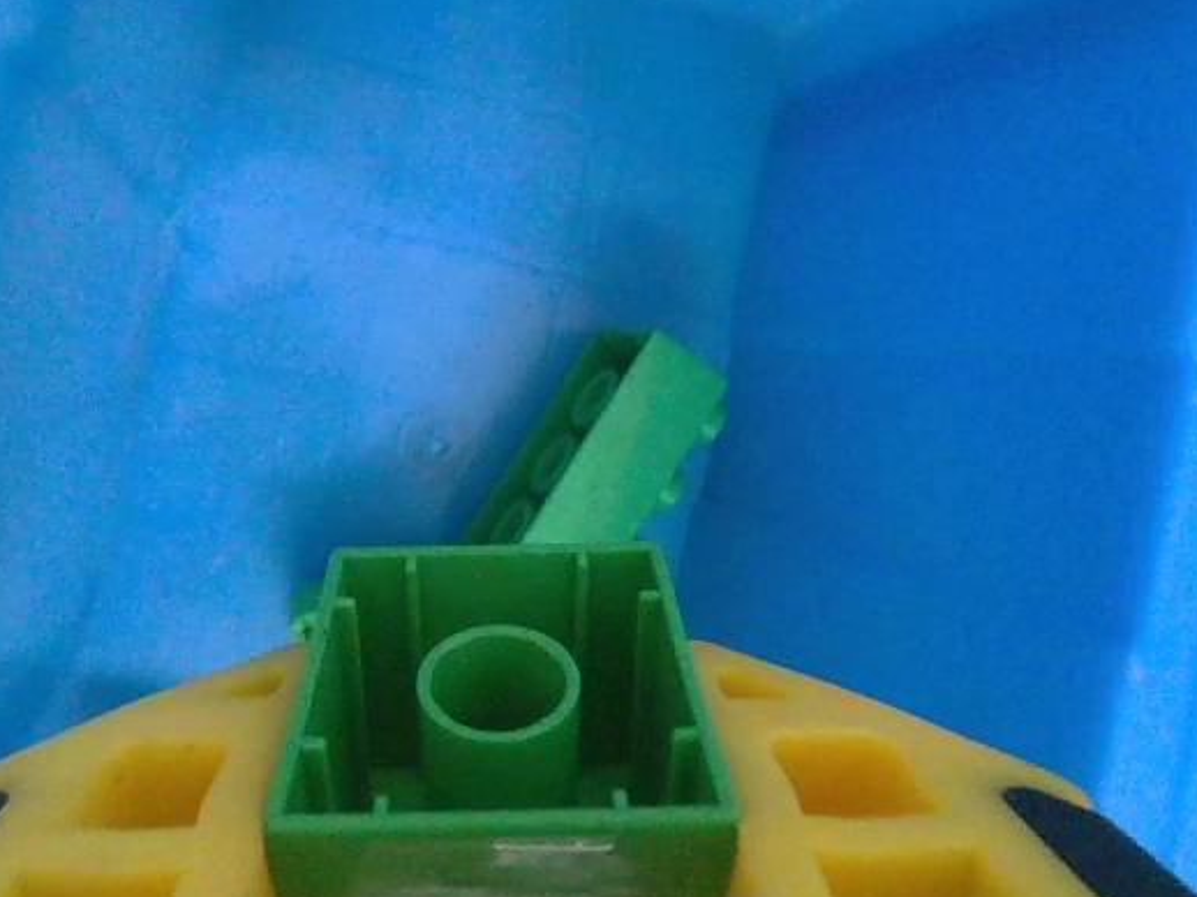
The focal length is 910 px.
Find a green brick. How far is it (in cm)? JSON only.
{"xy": [504, 743], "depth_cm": 7.3}
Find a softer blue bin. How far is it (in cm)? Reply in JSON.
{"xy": [299, 114], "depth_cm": 18.6}
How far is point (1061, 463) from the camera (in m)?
0.119
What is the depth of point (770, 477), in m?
0.180
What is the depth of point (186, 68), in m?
0.169
